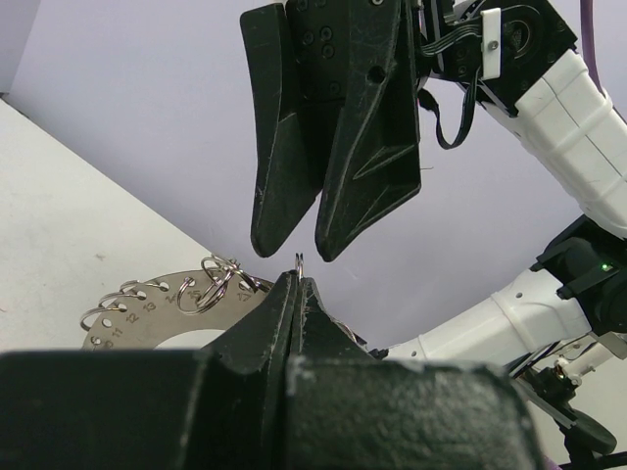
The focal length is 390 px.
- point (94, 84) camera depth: 685 millimeters.
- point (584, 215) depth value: 378 millimeters.
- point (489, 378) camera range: 33 millimeters.
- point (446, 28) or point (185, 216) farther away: Point (185, 216).
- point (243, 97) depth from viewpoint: 651 millimeters.
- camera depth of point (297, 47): 192 millimeters.
